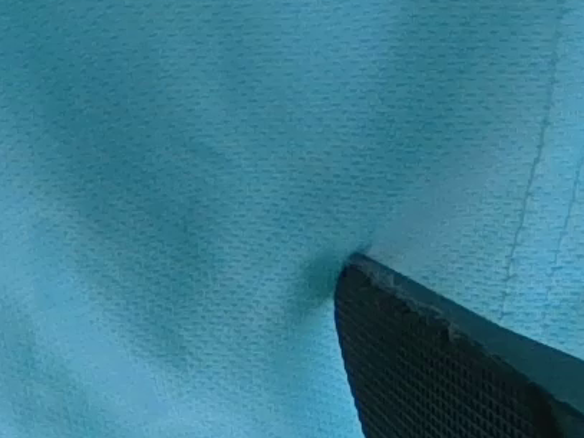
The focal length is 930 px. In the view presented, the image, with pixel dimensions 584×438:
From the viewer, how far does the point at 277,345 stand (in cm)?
16.6

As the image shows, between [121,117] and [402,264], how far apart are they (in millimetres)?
52

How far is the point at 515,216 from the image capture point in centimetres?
15.4

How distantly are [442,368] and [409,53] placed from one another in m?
0.044

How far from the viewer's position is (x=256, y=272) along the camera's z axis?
155 mm

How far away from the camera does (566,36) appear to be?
0.446 feet

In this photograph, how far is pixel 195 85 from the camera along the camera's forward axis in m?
0.134

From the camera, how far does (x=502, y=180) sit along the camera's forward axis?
149mm

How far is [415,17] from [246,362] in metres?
0.068

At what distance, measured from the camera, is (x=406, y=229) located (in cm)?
15.3

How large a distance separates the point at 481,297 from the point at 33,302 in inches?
2.91

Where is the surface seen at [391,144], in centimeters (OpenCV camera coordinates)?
(1.4, -1.1, 14.3)

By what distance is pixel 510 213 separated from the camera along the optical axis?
0.503ft

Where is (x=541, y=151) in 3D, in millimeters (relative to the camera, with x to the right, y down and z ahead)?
(35, -10, 147)

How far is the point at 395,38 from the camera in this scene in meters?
0.133

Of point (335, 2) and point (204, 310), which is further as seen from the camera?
point (204, 310)

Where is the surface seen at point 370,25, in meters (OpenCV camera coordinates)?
(0.010, -0.027, 0.131)

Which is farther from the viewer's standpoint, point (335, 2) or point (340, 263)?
point (340, 263)

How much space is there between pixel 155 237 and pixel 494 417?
0.064m
